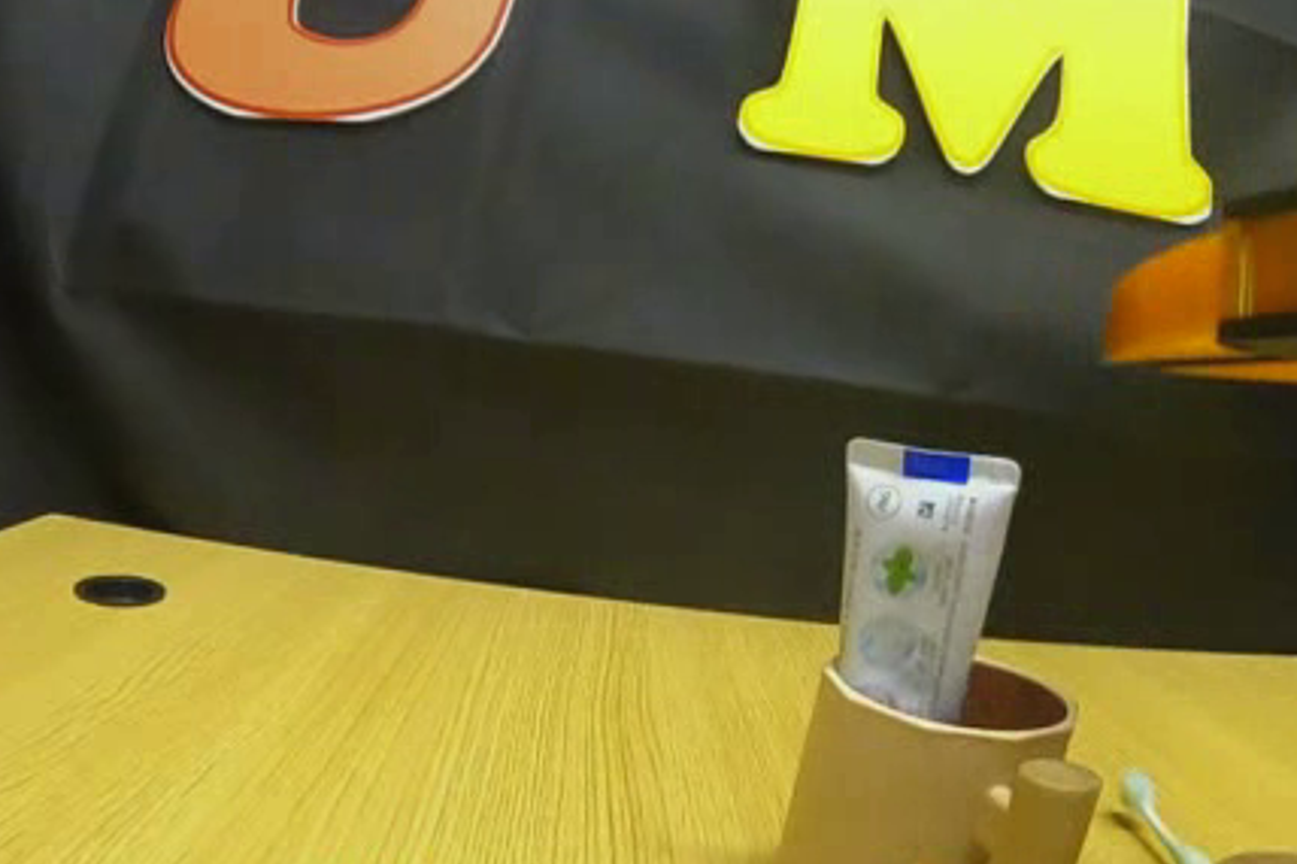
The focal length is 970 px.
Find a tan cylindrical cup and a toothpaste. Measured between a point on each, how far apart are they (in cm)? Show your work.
Tan cylindrical cup: at (898, 774), depth ≈ 23.4 cm
Toothpaste: at (925, 492), depth ≈ 23.7 cm
Gap across the image ≈ 8.2 cm
Depth gap = 23.7 − 23.4 = 0.3 cm
Distance = √(gap across the image² + depth gap²) = √(8.2² + 0.3²) = 8.2 cm
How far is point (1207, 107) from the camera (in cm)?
55.8
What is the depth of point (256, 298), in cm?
57.1
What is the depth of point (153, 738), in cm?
32.3
